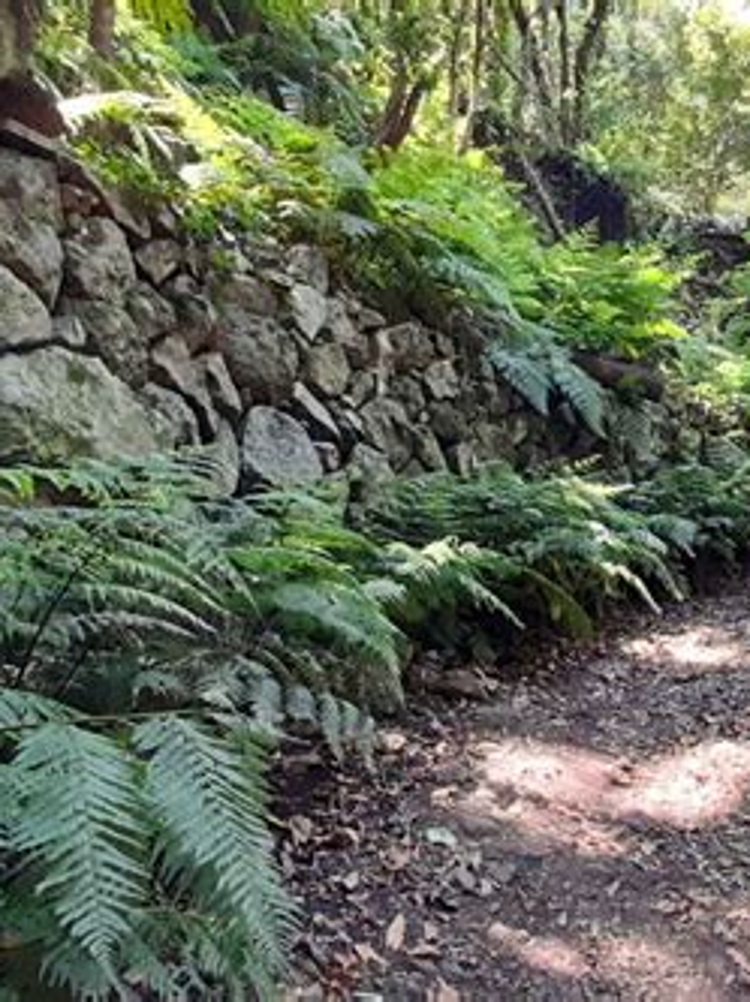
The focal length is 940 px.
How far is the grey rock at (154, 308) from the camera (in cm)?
362.4
